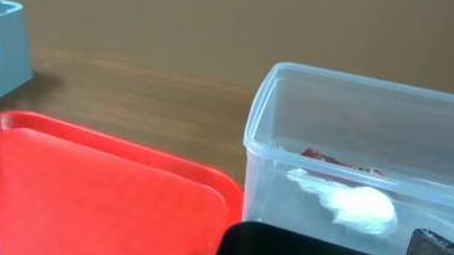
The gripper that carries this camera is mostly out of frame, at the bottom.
Q1. How long is a straight line from the fingertips to the red tray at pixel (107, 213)?
A1. about 28.9 centimetres

